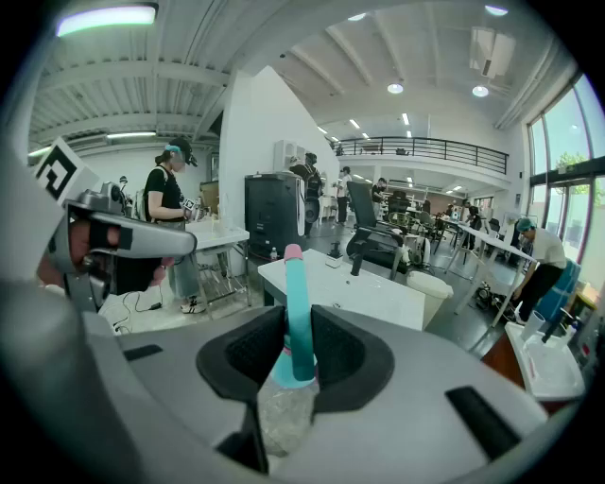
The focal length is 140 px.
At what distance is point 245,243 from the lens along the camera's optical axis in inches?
45.62

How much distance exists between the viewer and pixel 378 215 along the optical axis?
13.846ft

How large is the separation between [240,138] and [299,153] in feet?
5.613

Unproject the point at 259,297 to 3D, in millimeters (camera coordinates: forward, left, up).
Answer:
(1473, 475, -639)

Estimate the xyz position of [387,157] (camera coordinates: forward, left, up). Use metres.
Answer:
(4.537, -3.213, 3.122)

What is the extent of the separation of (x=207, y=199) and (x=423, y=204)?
17.569 feet

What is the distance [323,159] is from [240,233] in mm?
3600

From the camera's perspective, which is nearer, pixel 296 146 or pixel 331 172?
pixel 296 146

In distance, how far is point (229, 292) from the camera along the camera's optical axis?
1.287 metres

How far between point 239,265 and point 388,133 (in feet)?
24.016

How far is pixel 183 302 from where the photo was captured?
3.851 feet

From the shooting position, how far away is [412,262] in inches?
73.19

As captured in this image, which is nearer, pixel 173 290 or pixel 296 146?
pixel 173 290

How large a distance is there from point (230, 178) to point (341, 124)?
6845mm

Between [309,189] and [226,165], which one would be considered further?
[309,189]

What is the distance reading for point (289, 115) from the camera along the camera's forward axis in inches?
98.14

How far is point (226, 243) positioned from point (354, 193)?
44.43 inches

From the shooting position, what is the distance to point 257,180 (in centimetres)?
154.0

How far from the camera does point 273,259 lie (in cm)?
157.8

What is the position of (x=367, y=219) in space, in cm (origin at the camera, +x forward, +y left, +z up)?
(115.3, -55.2, 16.7)

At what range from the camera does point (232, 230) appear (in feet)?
3.941

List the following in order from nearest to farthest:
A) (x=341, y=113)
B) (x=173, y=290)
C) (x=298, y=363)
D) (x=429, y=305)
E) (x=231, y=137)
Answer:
(x=298, y=363)
(x=429, y=305)
(x=173, y=290)
(x=231, y=137)
(x=341, y=113)

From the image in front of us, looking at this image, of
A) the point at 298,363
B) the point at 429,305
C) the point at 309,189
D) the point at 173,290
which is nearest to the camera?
the point at 298,363
